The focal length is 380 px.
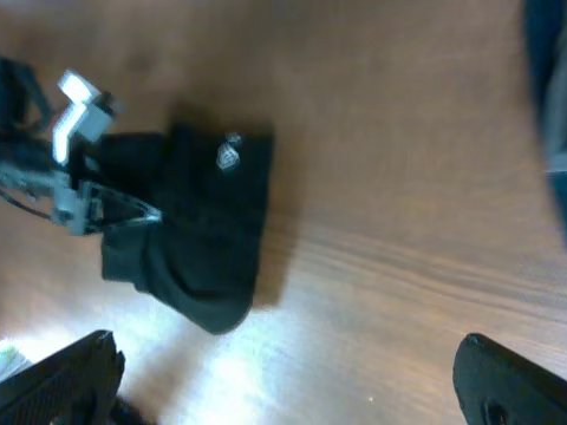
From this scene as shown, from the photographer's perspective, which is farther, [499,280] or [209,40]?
[209,40]

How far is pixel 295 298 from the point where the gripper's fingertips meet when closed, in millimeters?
293

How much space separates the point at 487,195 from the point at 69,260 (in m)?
0.66

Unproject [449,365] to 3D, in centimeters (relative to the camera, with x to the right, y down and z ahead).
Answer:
(13.1, 12.1, 30.0)

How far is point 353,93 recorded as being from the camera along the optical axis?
0.33m

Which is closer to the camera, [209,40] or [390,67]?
[390,67]

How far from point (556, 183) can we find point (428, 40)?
5.45 inches

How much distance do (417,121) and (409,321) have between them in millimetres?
163

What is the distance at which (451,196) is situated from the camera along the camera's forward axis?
0.29 meters

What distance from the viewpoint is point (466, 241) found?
28.5 centimetres

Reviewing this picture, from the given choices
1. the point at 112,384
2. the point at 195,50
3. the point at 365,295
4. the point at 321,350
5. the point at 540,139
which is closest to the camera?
the point at 112,384

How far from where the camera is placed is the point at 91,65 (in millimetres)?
571

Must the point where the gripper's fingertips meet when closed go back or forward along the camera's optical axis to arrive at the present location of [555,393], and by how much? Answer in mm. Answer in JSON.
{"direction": "back", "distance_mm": 32}

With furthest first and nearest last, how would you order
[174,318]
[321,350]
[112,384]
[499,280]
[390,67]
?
1. [174,318]
2. [321,350]
3. [390,67]
4. [499,280]
5. [112,384]

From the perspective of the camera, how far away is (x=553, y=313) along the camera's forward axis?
0.837 feet

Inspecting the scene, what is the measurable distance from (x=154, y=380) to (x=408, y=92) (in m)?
0.50

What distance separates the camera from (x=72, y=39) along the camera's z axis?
23.50 inches

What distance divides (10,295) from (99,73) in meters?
0.60

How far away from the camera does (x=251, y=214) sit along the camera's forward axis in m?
0.40

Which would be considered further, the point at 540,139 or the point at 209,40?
the point at 209,40

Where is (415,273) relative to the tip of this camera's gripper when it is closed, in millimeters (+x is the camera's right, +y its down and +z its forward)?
(106, 15, 215)

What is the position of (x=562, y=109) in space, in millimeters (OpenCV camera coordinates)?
(146, -54, 197)

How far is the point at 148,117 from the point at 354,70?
0.968 ft

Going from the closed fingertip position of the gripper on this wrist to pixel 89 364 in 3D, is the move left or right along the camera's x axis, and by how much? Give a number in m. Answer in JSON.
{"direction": "left", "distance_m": 0.042}

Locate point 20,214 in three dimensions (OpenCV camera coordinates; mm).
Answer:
(-536, 3, 782)

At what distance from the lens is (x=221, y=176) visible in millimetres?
396

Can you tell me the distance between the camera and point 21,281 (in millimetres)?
811
